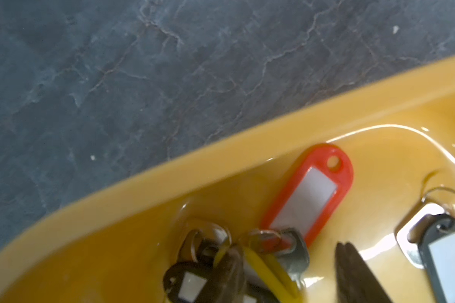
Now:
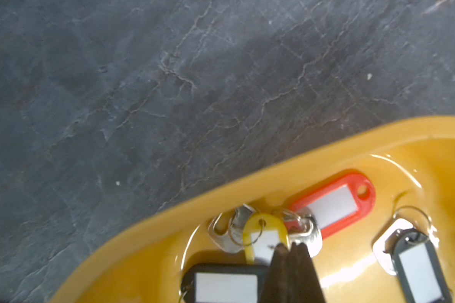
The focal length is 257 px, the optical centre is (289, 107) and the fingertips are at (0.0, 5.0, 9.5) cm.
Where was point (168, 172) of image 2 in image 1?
[152, 145]
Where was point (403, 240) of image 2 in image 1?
[433, 227]
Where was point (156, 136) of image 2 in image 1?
[136, 102]
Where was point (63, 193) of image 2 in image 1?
[29, 168]
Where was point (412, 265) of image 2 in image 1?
[443, 257]
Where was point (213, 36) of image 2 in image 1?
out of view
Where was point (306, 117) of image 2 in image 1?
[317, 80]
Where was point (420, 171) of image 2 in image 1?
out of view
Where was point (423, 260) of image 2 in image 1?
out of view
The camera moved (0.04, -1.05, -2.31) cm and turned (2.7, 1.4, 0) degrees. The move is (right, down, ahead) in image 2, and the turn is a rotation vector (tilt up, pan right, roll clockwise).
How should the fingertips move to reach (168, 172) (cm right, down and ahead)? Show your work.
In image 1: (152, 145)
Lens distortion: small
Corrected for the turn = (152, 145) rotated by (-2.7, -1.4, 0) degrees = (143, 158)
Disparity in x = 143 - 168 = -25 px
Pixels from centre = 143 - 289 = -146 px
Depth = (focal length * move right - pixels from centre * move ahead) / disparity = (257 * 0.04 - (-146) * (-2.31)) / (-25) = (10.28 - 337.26) / (-25) = -326.98 / (-25) = 13.1 cm
Right of the camera ≈ -6.2 cm
Down from the camera ≈ 3.1 cm
Offset = (right, down, depth) - fingertips = (-6.2, 3.1, 13.1) - (0.0, 5.0, 9.5) = (-6.2, -1.9, 3.6) cm
Between the fingers? no
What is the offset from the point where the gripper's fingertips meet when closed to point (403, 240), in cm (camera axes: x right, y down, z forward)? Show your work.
In image 1: (433, 227)
Lens distortion: small
Corrected for the turn = (433, 227) rotated by (-2.7, -1.4, 0) degrees = (428, 240)
Disparity in x = 428 - 403 = 25 px
Pixels from centre = 428 - 289 = 139 px
Depth = (focal length * move right - pixels from centre * move ahead) / disparity = (257 * 0.04 - 139 * (-2.31)) / 25 = (10.28 - (-321.09)) / 25 = 331.37 / 25 = 13.3 cm
Right of the camera ≈ 5.8 cm
Down from the camera ≈ 6.4 cm
Offset = (right, down, depth) - fingertips = (5.8, 6.4, 13.3) - (0.0, 5.0, 9.5) = (5.8, 1.4, 3.8) cm
Between the fingers? no
